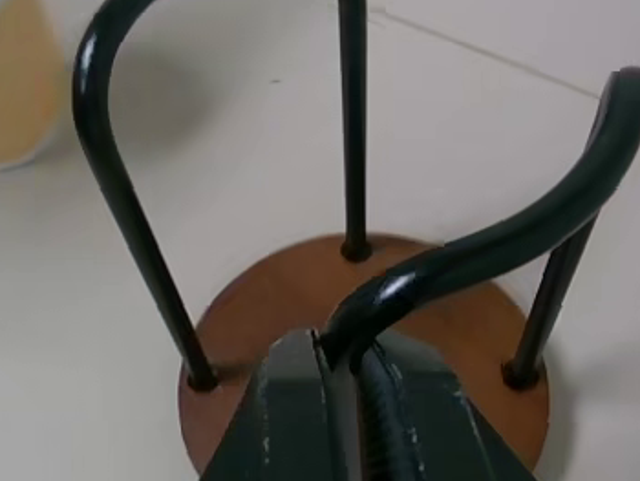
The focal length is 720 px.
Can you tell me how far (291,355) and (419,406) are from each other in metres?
0.02

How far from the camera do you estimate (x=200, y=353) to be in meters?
0.19

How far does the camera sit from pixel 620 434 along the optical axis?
0.21m

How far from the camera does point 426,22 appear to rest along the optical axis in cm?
30.6

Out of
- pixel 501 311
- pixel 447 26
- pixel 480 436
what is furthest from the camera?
pixel 447 26

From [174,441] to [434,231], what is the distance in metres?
0.11

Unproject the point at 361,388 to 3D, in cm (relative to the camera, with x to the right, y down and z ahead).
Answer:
(0.5, 1.8, 8.6)

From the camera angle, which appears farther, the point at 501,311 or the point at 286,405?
the point at 501,311

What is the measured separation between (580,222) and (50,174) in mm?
234

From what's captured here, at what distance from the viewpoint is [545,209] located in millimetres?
81

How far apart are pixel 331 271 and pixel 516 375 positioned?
6.1 centimetres

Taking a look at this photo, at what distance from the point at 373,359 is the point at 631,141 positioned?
0.128 ft

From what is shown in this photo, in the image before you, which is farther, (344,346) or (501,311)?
(501,311)

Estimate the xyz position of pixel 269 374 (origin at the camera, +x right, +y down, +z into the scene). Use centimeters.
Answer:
(-0.5, 1.5, 7.8)

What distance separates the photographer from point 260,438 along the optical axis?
0.07 m

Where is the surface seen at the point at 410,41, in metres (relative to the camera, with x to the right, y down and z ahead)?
(0.036, -0.080, 0.301)

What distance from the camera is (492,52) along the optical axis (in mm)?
297

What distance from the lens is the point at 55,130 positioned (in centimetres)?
28.1

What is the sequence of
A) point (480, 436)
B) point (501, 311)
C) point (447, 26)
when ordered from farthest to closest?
1. point (447, 26)
2. point (501, 311)
3. point (480, 436)

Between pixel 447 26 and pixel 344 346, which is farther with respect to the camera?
pixel 447 26

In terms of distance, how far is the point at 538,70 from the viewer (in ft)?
0.95

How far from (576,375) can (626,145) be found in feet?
0.50

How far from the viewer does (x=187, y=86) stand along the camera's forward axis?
292mm
